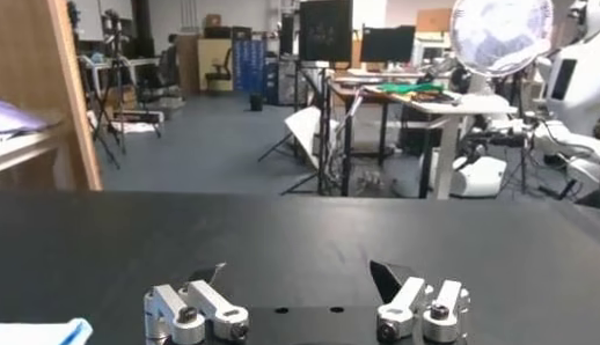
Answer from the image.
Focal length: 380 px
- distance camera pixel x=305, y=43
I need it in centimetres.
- 217.4cm.
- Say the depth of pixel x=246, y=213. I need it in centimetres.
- 55.1cm.
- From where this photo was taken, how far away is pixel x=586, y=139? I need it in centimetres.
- 133.0cm.
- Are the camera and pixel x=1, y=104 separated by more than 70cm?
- Yes.
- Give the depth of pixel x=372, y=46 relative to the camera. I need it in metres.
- 3.834m.
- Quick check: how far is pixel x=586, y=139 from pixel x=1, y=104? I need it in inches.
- 71.7in.
